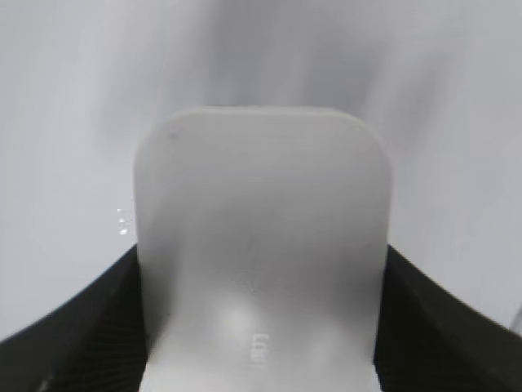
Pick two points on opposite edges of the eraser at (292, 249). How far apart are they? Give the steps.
True size ≈ 6.6 cm
Edge pixels: (138, 249), (386, 249)
Size in pixels = 386 − 138 = 248 px
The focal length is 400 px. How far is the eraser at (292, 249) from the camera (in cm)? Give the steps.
Depth = focal length × true size / size in pixels = 400 × 6.6 / 248 = 10.6 cm
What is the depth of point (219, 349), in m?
0.112
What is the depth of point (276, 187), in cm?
10.4
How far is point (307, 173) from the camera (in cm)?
10.4
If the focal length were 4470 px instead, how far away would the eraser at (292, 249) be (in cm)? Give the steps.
Depth = focal length × true size / size in pixels = 4470 × 6.6 / 248 = 119.0 cm
